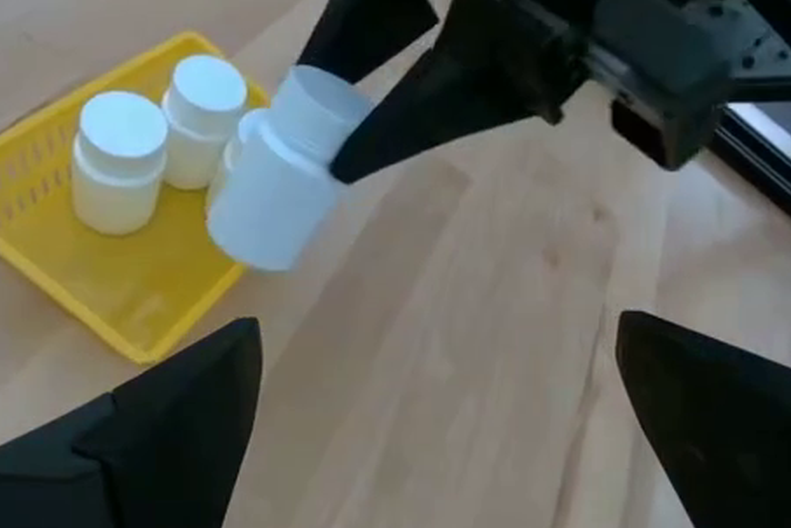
> Left/right offset of the basket at (137,282) with respect to the end effector? No need to be exact.
left 138 millimeters
> Determine the axial distance between the fingertips and the white pill bottle at (276,200). No need to be exact.
approximately 101 millimeters
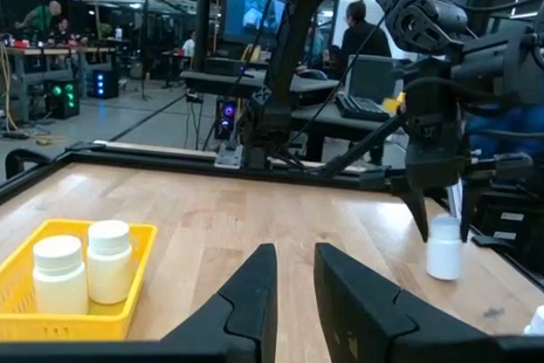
> Left/right offset of the basket at (11,317) with respect to the end effector? No need to be exact.
left 179 millimeters
> Determine the axial distance between the fingertips and the basket at (11,317). No need to be exact.
approximately 114 millimeters
